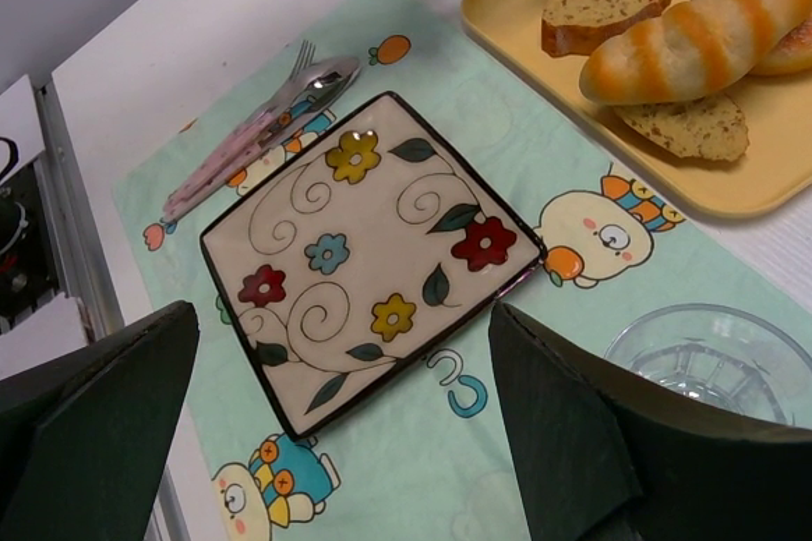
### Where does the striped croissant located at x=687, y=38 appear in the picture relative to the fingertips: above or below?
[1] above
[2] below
[1]

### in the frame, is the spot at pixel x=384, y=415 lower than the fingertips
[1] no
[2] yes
[2]

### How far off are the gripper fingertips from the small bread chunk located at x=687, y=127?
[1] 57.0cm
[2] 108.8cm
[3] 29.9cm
[3]

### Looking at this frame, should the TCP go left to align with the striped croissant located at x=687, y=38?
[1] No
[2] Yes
[1]

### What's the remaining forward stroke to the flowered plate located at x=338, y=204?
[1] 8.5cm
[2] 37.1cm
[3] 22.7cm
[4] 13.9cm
[3]

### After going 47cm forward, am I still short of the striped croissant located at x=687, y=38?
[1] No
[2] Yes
[1]

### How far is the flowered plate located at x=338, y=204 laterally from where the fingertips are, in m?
left: 0.017m

